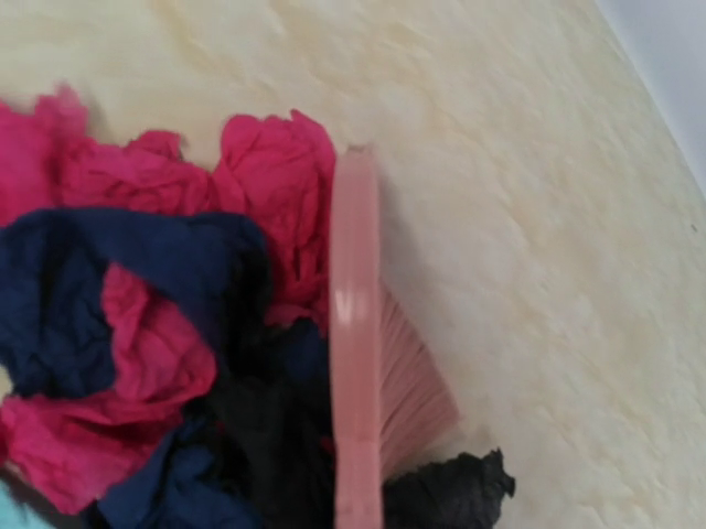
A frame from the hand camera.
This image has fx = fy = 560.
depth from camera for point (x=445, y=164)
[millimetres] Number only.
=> 257
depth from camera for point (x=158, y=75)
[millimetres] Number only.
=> 197
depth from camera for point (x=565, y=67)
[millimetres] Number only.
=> 334
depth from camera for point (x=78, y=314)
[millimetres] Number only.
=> 161
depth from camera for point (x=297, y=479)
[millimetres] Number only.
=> 164
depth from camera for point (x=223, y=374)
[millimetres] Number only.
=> 164
